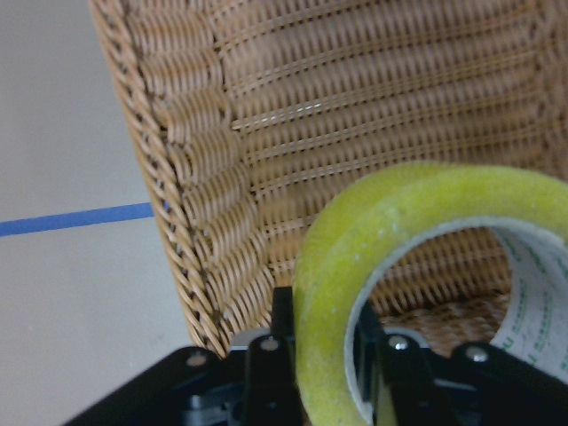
The wicker basket near column 204, row 223 is further than the roll near column 399, row 214 by how much in inches? No need to be exact.
~4 in
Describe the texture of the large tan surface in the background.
Woven, like wicker
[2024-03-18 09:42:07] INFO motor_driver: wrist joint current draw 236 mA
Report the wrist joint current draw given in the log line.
The wrist joint current draw is 236 mA.
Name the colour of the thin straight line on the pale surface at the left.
Blue
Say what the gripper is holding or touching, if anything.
The gripper is holding a roll of tape.
Judging by depth only, is the surface at column 175, row 306 nearer to the viewer than the surface at column 122, row 103? Reply YES or NO.
NO
